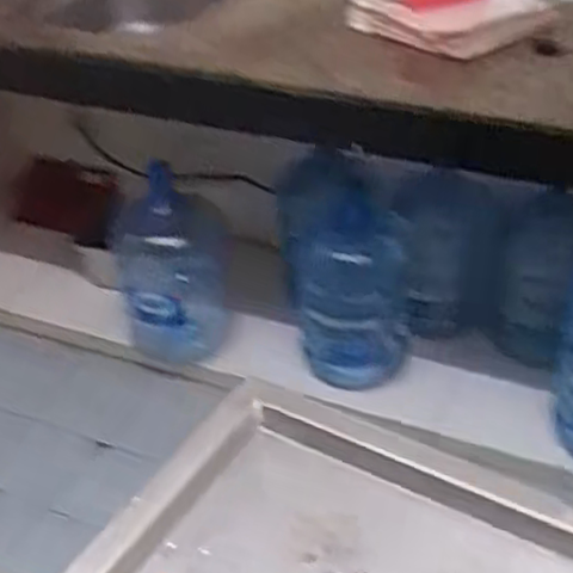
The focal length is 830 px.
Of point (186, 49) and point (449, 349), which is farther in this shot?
point (449, 349)

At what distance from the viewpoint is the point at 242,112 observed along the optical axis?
4.868 ft

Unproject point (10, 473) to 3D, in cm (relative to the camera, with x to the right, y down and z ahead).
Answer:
(-62.4, 42.3, 194.4)

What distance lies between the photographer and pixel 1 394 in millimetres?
2055

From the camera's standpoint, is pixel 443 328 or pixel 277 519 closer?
pixel 277 519

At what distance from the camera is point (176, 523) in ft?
2.35

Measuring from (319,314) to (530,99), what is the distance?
789mm

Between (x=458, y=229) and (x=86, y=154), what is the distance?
1.12 m

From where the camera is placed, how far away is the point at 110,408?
201.5 cm

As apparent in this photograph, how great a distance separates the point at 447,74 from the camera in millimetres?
1439

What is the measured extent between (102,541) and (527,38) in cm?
118.8

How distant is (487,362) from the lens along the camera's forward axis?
1980mm

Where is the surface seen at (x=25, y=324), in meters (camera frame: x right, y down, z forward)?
(-0.670, 0.096, 2.200)

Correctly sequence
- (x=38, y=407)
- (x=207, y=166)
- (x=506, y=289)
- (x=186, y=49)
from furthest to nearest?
1. (x=207, y=166)
2. (x=38, y=407)
3. (x=506, y=289)
4. (x=186, y=49)

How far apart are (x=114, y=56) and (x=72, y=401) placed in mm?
898

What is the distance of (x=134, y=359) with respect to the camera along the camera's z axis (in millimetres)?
2094

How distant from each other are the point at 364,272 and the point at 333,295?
10.1 centimetres

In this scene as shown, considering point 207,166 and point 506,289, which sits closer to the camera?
point 506,289

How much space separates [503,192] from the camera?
1.71 metres

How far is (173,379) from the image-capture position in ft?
6.64

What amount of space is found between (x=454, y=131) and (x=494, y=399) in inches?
32.66

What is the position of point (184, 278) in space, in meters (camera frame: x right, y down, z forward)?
(-0.245, -0.019, 2.033)

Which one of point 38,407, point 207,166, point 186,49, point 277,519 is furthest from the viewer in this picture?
point 207,166
